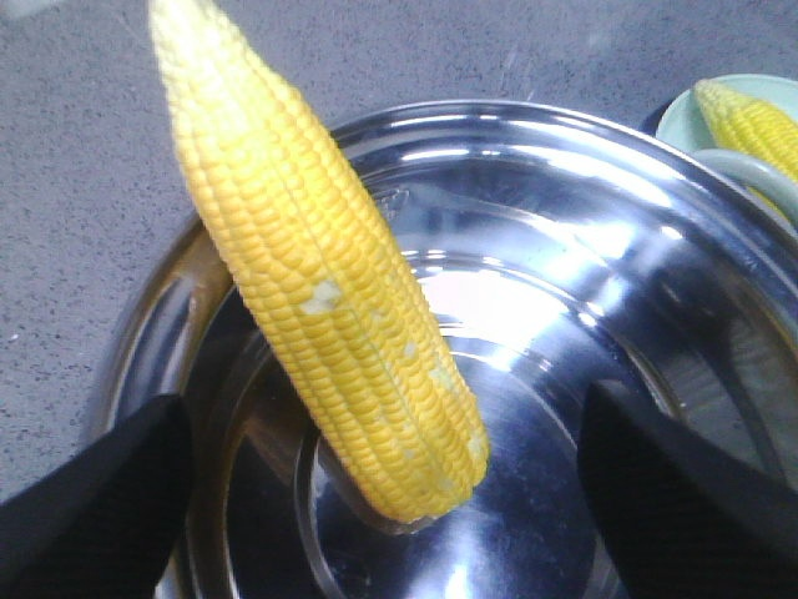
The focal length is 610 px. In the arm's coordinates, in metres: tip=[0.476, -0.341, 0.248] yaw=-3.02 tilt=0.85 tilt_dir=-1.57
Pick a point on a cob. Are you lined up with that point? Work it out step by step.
Cob: pixel (331, 292)
Going straight down, the gripper lands at: (333, 502)
Offset right in the image ≈ -0.011 m
Offset up in the image ≈ 0.045 m
Image right, in the arm's axes = (cos(yaw), sin(yaw)) = (cos(-3.02), sin(-3.02)) = (-0.993, -0.121)
Image up, in the arm's axes = (-sin(yaw), cos(yaw)) = (0.121, -0.993)
Move = offset right × image right + offset up × image up = -0.011 × (-0.993, -0.121) + 0.045 × (0.121, -0.993) = (0.016, -0.043) m
Target = tip + move = (0.476, -0.341) + (0.016, -0.043) = (0.492, -0.384) m
Distance to move = √(0.016² + (-0.043)²) = 0.046 m
Lined up (within 0.02 m)? 0.046 ≥ 0.02, so no
